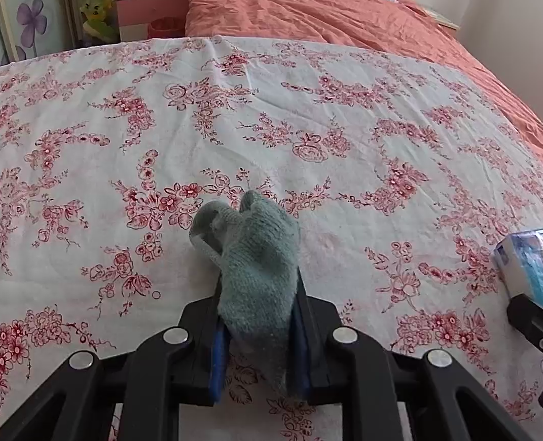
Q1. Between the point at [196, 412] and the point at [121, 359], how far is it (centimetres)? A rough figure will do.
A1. 4

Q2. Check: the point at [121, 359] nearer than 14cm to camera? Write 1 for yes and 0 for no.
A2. 1

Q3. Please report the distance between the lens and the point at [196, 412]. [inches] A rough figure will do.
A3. 4

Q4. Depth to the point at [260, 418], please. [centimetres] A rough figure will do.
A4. 10

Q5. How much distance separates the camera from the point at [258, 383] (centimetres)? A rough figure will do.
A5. 11

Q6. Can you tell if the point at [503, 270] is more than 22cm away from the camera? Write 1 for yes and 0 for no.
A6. 0

